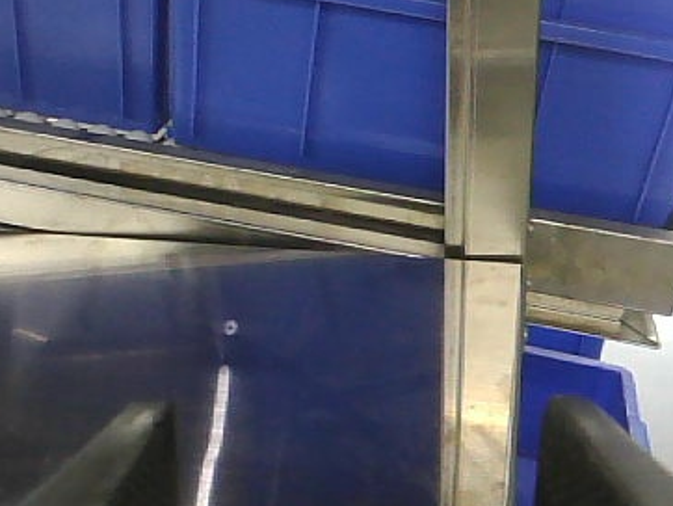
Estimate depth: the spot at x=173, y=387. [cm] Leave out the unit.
58.2
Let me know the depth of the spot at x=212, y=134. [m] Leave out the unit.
0.823
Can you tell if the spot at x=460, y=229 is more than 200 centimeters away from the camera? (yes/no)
no
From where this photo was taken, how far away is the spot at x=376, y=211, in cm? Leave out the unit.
76.2
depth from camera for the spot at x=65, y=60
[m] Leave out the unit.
0.859
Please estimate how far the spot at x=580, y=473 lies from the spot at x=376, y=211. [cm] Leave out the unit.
66.3
